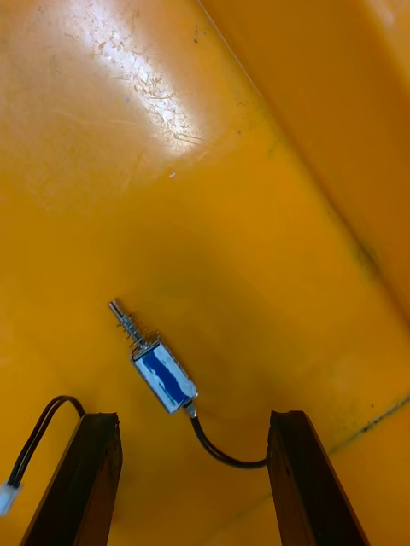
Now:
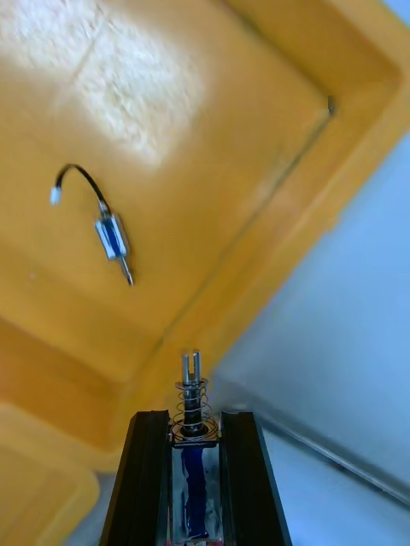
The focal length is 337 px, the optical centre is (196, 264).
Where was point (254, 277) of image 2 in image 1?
out of view
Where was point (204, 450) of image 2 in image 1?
moved
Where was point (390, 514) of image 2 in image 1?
out of view
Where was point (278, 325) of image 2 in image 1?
out of view
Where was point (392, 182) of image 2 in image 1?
out of view
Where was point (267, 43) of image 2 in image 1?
[380, 282]
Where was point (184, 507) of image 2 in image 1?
moved
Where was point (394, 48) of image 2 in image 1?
out of view
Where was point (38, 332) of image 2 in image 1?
out of view
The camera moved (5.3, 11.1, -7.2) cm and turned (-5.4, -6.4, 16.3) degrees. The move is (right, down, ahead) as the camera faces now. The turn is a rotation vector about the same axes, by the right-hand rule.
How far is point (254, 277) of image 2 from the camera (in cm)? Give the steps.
Same point in image 1: out of view, so can't triangulate
Depth ≈ 19.0 cm
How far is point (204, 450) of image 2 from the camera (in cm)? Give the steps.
Same point in image 1: it moved, so can't triangulate
Depth ≈ 9.2 cm
